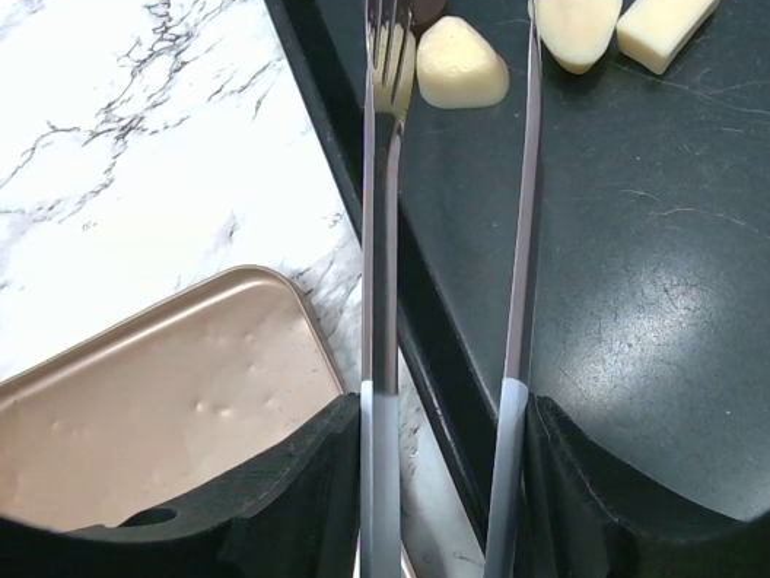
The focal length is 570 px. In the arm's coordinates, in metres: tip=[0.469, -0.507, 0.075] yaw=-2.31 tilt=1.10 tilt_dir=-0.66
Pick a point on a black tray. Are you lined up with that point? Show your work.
Black tray: at (700, 272)
Spot straight below the gripper: (462, 417)
Offset right in the picture: about 0.077 m
Offset up in the picture: about 0.047 m
Picture right, in the arm's axes = (cos(yaw), sin(yaw)) = (cos(-2.31), sin(-2.31)) = (-0.674, -0.739)
Picture up, in the arm's axes = (-sin(yaw), cos(yaw)) = (0.739, -0.674)
Move = offset right * picture right + offset up * picture up = 0.077 * (-0.674, -0.739) + 0.047 * (0.739, -0.674) = (-0.017, -0.089) m
New position = tip + move = (0.469, -0.507) + (-0.017, -0.089) = (0.452, -0.596) m
Distance to move = sqrt((-0.017)^2 + (-0.089)^2) = 0.091 m
Lined up (within 0.02 m)? 0.091 >= 0.02, so no
